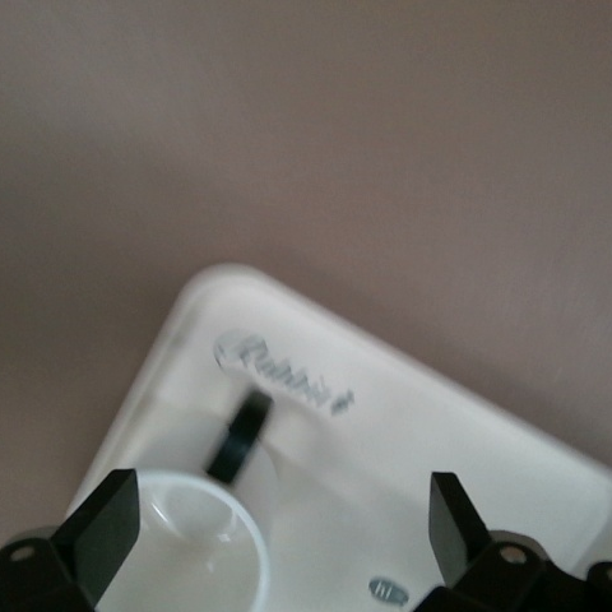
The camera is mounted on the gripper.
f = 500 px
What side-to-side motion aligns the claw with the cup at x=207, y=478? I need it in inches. About 1.5 in to the left.
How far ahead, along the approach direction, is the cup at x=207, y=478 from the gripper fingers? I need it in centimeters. It's 5.8 cm.
